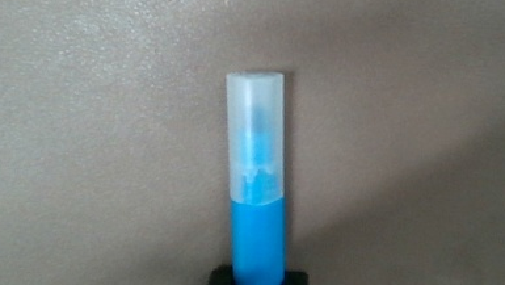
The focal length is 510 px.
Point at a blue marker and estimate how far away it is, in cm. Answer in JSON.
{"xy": [256, 93], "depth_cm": 13.3}
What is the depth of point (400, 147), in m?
0.147
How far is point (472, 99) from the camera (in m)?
0.143
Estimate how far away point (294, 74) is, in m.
0.145
